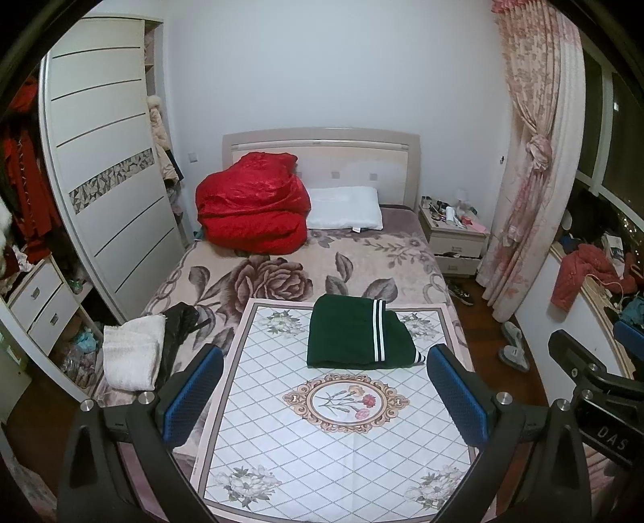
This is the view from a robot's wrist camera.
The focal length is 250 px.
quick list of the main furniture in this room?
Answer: bed, wardrobe, nightstand, patterned table
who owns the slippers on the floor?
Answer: Can't tell who owns them from the photo.
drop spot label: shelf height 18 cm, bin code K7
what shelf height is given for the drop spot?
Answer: The shelf height given is 18 cm.
I need to know which of pixel (255, 251) and the black garment at (177, 334) is farther from the camera. Format: JSON
Answer: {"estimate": "pixel (255, 251)"}
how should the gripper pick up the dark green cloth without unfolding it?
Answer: Slide one jaw under the folded edge, pinch all the layers together and lift slowly while keeping it level.
